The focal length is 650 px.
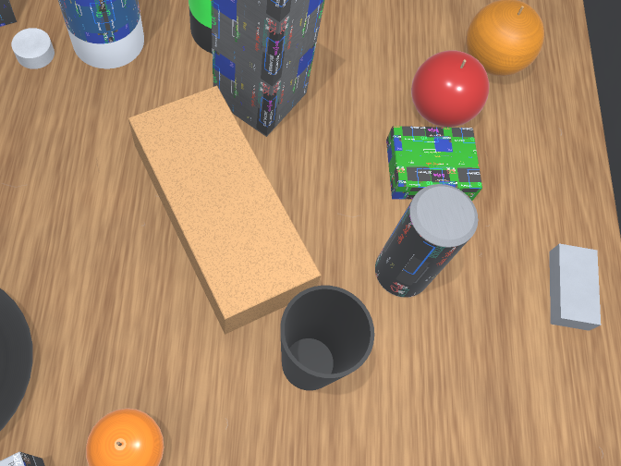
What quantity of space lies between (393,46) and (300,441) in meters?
0.435

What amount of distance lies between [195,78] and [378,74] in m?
0.198

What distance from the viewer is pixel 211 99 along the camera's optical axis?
2.020ft

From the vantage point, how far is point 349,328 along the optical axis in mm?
523

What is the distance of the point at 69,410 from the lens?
0.538 metres

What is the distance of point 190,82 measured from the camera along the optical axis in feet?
2.235

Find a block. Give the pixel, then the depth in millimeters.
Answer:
(574, 288), 618 millimeters

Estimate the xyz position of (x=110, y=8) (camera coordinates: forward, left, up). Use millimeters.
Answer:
(602, 188, 211)

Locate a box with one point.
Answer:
(223, 208)

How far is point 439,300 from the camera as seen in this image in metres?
0.619

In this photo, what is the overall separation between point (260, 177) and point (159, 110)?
11.6 cm

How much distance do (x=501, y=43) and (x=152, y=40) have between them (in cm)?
36.5

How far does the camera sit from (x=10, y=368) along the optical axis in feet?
1.753

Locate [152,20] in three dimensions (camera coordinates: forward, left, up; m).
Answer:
(0.707, 0.173, 0.233)

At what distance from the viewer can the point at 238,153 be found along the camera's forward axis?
0.596 m

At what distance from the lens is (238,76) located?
0.608 meters
